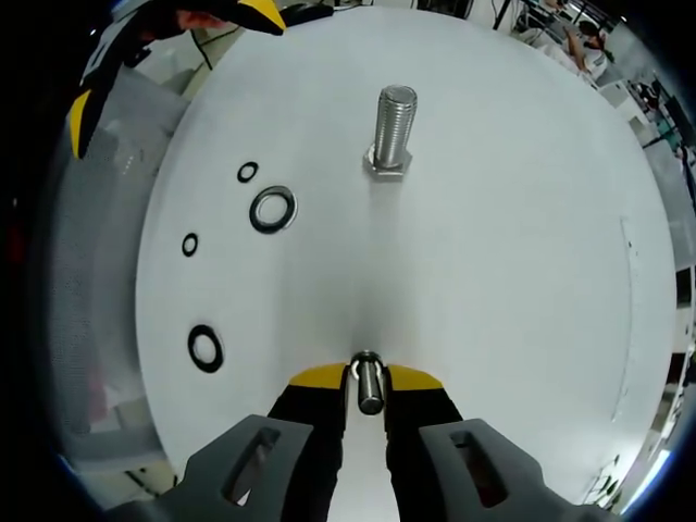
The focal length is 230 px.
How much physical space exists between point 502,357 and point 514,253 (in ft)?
0.25

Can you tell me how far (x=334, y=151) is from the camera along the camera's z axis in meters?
0.15

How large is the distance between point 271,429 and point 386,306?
0.321 feet

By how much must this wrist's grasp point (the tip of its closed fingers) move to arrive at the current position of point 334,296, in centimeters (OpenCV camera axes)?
(-1.7, -4.3, 1.4)

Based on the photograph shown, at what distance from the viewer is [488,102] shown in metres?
0.17

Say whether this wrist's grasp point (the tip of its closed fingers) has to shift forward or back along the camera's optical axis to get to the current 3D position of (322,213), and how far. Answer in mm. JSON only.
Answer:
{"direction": "forward", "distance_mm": 22}

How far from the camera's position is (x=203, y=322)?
138 millimetres

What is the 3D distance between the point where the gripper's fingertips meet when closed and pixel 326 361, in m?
0.02

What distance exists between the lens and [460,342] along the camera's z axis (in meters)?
0.13

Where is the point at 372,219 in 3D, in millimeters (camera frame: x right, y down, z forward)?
(10, -30, 146)

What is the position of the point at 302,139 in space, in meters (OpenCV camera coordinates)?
(-0.042, -0.099, 0.158)

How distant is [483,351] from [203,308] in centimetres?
19.8

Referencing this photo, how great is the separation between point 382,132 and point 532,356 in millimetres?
187

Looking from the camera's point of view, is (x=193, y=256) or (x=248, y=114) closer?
(x=193, y=256)

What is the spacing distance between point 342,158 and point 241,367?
16.3 centimetres

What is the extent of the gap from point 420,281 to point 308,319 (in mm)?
73

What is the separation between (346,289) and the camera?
13.9cm

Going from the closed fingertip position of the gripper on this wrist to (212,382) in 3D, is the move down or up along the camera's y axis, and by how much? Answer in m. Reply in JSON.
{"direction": "down", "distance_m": 0.024}

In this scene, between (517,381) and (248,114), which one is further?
(248,114)

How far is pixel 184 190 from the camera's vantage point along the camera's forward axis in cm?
15.6

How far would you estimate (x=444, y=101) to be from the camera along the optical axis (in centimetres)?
16.5

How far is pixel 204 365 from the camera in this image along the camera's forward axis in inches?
5.20

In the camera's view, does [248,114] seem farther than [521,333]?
Yes

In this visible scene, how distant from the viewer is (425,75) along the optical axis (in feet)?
0.56

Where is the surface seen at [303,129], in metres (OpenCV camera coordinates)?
(-0.042, -0.110, 0.160)
